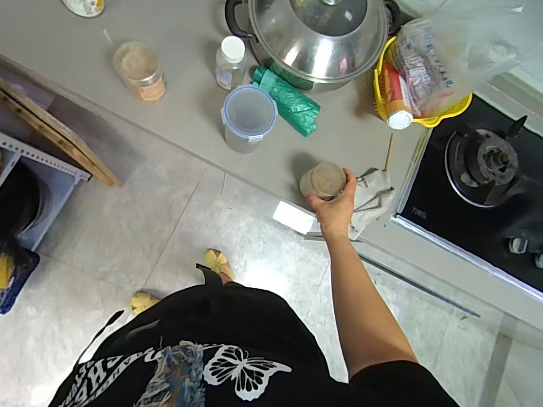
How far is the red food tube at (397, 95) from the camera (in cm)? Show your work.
Opposite edges: (390, 64), (397, 130)
Real size ~ 15.0 cm
Size in the image = sqrt((397 - 390)**2 + (130 - 64)**2) = 66 px
Focal length ~ 280 px
Depth = focal length * real size / size in the image = 280 * 15.0 / 66 = 63.6 cm
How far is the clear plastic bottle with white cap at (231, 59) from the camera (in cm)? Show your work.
Opposite edges: (232, 35), (229, 90)
Real size ~ 11.8 cm
Size in the image = sqrt((232 - 229)**2 + (90 - 35)**2) = 55 px
Depth = focal length * real size / size in the image = 280 * 11.8 / 55 = 60.1 cm
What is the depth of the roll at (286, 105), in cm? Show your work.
Opposite edges: (253, 73), (317, 126)
Real size ~ 19.7 cm
Size in the image = sqrt((317 - 253)**2 + (126 - 73)**2) = 83 px
Depth = focal length * real size / size in the image = 280 * 19.7 / 83 = 66.5 cm
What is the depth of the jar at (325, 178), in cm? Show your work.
Opposite edges: (299, 181), (346, 181)
Real size ~ 10.4 cm
Size in the image = 346 - 299 = 47 px
Depth = focal length * real size / size in the image = 280 * 10.4 / 47 = 62.0 cm
